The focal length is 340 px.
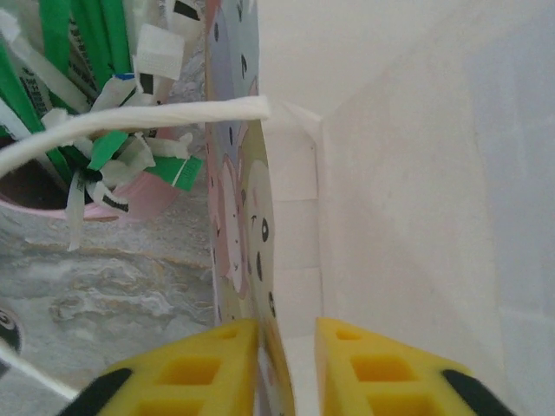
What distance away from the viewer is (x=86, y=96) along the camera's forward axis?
0.15 metres

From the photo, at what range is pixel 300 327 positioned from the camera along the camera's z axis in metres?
0.35

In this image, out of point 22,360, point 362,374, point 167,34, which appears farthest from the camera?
point 22,360

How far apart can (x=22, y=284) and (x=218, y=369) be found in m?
0.32

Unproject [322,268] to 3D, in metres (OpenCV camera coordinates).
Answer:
(0.042, 0.062, 0.355)

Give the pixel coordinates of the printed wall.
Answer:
[238, 217]

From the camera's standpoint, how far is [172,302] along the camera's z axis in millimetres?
322

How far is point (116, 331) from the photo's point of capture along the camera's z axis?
1.016ft

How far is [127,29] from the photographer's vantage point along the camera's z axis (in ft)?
0.43

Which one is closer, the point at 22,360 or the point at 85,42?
the point at 85,42

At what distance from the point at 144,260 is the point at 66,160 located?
0.15 m

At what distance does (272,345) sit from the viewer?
0.267ft

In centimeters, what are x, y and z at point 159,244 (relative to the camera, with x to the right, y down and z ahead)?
(-11.6, 3.5, 32.3)

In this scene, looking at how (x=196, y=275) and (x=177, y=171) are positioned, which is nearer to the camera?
(x=177, y=171)

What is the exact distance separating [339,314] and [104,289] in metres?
0.23

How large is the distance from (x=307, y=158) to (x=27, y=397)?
0.34m

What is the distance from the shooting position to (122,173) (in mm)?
130

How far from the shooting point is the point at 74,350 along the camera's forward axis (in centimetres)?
30.1
